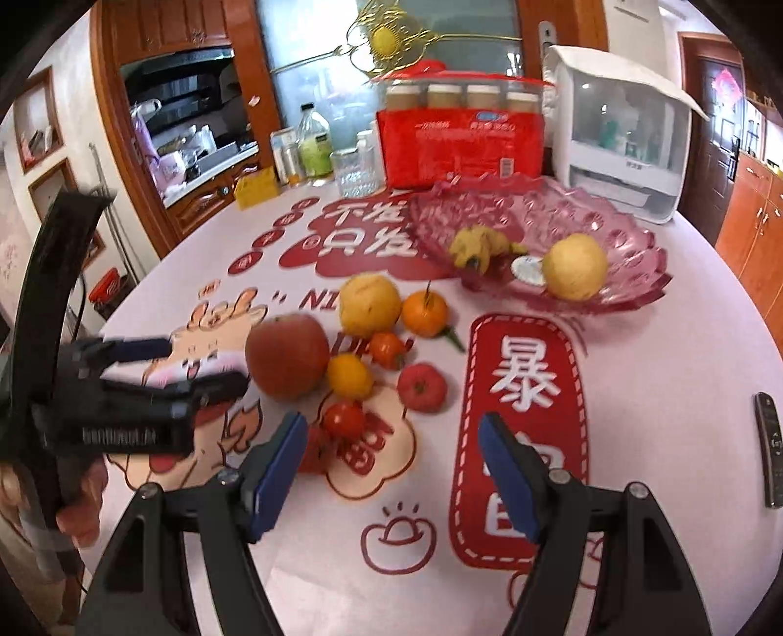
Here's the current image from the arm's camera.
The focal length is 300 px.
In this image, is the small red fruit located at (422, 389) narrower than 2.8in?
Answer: Yes.
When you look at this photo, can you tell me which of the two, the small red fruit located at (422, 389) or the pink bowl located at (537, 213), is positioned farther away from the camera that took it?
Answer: The pink bowl.
